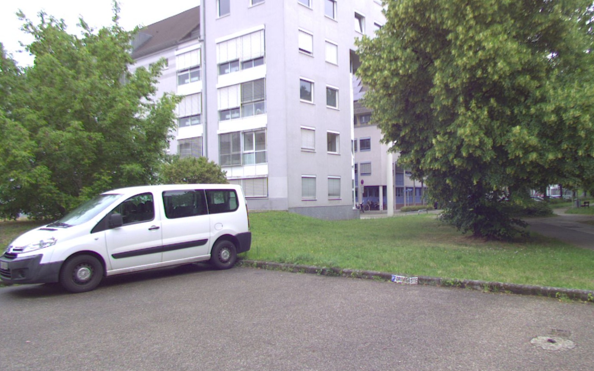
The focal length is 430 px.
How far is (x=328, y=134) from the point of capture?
2967 centimetres

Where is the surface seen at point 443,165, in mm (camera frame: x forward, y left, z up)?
(11390, -4001, 535)

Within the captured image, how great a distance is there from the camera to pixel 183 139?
1252 inches

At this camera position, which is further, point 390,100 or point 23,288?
point 390,100

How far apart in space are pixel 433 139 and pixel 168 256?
23.0 feet

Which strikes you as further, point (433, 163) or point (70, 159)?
point (70, 159)

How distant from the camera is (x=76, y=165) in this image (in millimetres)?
15998

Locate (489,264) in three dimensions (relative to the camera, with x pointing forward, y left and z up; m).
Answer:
(8.27, -3.84, -1.55)

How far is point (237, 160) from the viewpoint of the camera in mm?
28672

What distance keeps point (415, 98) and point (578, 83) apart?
422cm

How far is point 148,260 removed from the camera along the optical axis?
8.58 metres

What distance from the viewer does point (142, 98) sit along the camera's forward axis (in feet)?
55.4

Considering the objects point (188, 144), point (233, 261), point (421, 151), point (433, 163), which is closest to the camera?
point (233, 261)

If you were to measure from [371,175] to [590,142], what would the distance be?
143 feet

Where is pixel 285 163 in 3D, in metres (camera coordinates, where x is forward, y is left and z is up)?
(26.20, 0.66, 1.31)

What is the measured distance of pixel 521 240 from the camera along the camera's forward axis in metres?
13.7

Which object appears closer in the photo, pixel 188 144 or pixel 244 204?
pixel 244 204

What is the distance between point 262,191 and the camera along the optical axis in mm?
27253

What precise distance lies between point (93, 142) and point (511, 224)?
14817 mm

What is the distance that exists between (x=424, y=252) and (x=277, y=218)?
11387 millimetres

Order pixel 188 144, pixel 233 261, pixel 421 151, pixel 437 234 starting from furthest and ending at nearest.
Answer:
pixel 188 144 > pixel 437 234 > pixel 421 151 > pixel 233 261

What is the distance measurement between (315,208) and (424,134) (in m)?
15.8

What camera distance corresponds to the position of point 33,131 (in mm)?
16680
